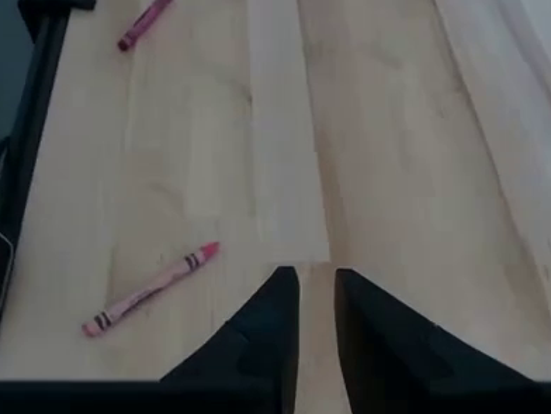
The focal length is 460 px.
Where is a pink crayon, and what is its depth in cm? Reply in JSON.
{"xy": [196, 259], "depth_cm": 28.5}
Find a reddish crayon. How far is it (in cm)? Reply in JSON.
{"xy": [149, 17], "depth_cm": 38.6}
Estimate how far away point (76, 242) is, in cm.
28.6
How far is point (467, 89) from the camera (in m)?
0.39
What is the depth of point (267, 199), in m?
0.32
